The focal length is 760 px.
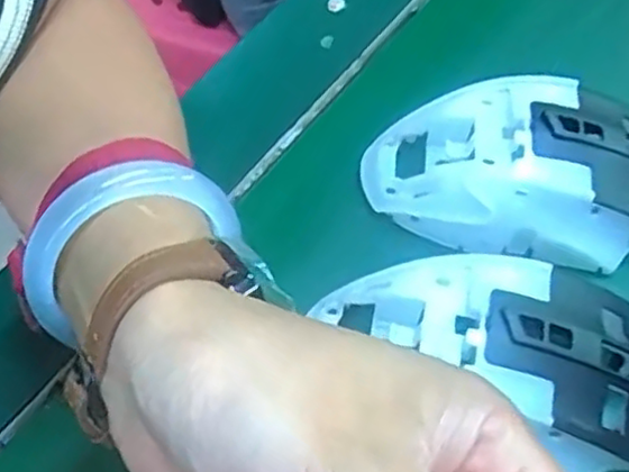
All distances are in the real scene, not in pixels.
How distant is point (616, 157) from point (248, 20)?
0.481 metres

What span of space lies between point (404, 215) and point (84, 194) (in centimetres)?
12.9

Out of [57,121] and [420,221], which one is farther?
[420,221]

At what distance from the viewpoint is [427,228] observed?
0.297 m

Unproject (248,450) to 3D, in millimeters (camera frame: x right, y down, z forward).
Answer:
(-13, 42, 151)

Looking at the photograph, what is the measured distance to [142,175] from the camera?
0.718 feet

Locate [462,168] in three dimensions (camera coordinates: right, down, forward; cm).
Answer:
(5.4, -2.5, 28.8)

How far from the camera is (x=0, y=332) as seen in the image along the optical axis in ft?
0.872

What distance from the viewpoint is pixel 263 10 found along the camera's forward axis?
678 mm

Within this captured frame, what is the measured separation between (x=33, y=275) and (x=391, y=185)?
0.143 meters

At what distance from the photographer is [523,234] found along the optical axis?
286mm

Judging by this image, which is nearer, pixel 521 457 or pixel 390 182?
pixel 521 457

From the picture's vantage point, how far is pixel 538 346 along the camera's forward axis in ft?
0.783

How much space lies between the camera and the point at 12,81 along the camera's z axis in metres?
0.268

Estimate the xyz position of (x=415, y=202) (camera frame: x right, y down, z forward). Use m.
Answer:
(0.037, -0.013, 0.293)

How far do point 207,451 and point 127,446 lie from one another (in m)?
0.038

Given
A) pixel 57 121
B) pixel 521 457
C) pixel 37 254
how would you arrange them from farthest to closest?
pixel 57 121 → pixel 37 254 → pixel 521 457

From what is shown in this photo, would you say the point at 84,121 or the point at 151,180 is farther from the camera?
the point at 84,121

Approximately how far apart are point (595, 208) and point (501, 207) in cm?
3.2

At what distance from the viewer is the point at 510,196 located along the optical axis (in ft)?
0.923

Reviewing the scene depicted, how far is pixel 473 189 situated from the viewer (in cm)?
28.4

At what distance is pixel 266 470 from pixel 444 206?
6.24 inches

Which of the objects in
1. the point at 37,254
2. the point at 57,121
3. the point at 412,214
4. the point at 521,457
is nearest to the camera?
the point at 521,457
